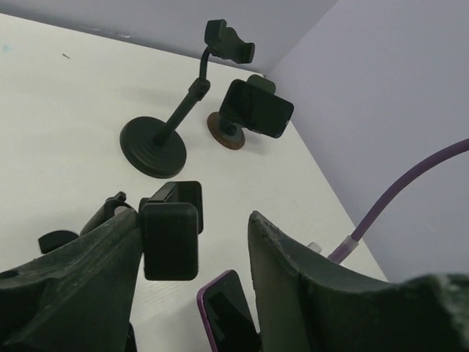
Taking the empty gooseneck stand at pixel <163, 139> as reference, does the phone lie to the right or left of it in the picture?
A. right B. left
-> A
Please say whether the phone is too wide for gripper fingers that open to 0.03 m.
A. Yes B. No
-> A
